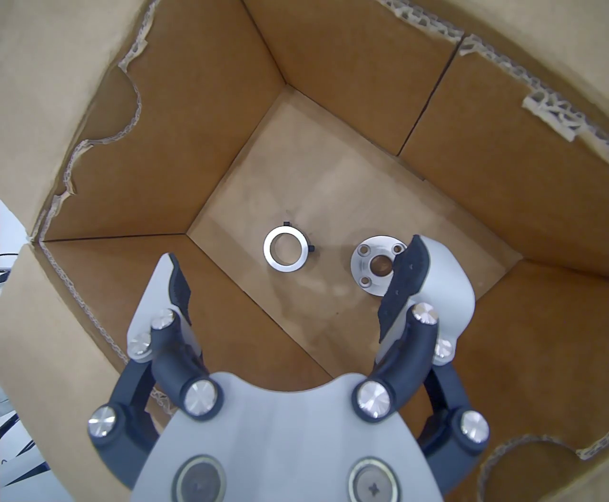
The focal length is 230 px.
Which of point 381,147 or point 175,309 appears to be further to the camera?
point 381,147

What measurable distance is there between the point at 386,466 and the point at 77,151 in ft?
0.70

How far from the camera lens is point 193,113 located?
18.0 cm

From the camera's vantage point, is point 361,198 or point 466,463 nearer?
point 466,463

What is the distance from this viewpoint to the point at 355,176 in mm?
229

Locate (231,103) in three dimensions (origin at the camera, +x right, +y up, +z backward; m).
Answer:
(-0.058, 0.127, -0.203)

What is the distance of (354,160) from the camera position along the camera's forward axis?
0.747ft

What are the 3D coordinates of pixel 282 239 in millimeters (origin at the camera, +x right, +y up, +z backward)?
(-16, 3, -255)

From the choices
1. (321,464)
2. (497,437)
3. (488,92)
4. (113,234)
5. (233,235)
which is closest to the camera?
(321,464)

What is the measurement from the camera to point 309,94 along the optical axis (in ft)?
0.74

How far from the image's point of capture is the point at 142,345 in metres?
0.08

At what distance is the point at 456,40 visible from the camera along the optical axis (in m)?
0.07

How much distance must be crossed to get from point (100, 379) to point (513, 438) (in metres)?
0.23

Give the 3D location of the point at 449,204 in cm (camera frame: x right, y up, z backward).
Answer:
(14.5, 3.6, -20.6)

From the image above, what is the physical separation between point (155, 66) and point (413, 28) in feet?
0.48

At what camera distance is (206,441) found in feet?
0.16

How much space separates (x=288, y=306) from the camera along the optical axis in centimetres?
25.8

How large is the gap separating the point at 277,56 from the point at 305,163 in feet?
0.32

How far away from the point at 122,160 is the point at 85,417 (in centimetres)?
17.6

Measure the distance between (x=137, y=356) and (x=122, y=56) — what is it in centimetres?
16.0

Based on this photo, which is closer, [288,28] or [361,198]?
[288,28]

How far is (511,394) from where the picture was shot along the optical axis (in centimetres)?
11.6

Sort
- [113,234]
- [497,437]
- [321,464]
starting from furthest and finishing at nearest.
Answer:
[113,234] → [497,437] → [321,464]
